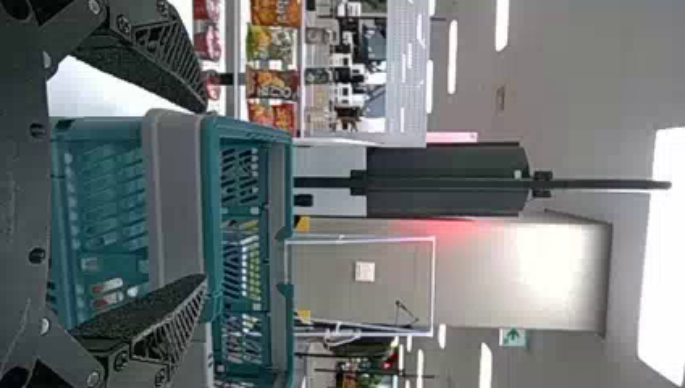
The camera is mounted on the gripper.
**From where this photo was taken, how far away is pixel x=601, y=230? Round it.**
218 centimeters.

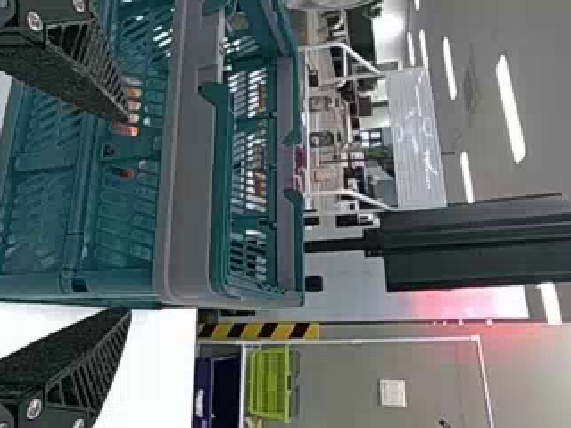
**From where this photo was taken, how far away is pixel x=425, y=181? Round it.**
172 centimeters.

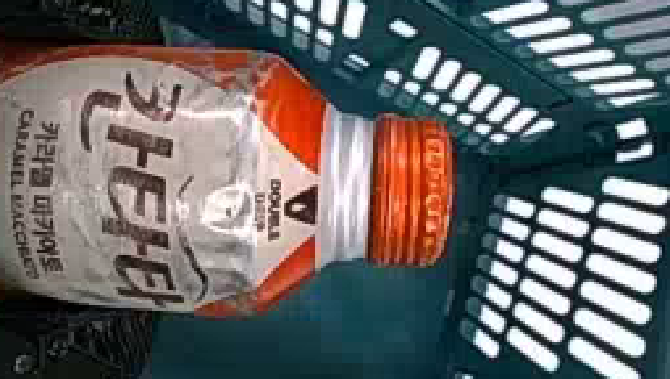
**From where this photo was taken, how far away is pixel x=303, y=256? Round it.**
14 centimeters.

